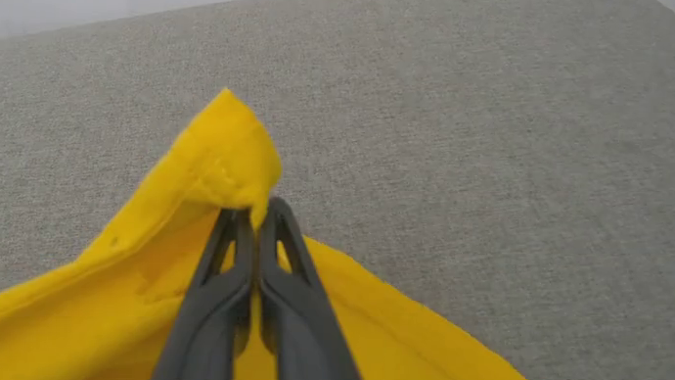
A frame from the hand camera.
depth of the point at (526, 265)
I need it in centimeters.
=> 21.4 cm, roughly.
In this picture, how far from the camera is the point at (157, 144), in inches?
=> 10.0 in from the camera.
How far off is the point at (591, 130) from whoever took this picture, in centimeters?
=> Roughly 26.7 cm.
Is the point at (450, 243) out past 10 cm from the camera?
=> Yes
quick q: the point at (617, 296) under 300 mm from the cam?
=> Yes
